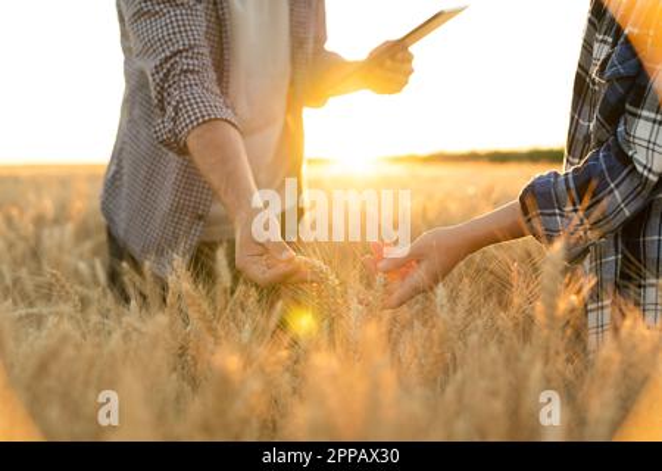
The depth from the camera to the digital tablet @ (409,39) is 192.7 centimetres.
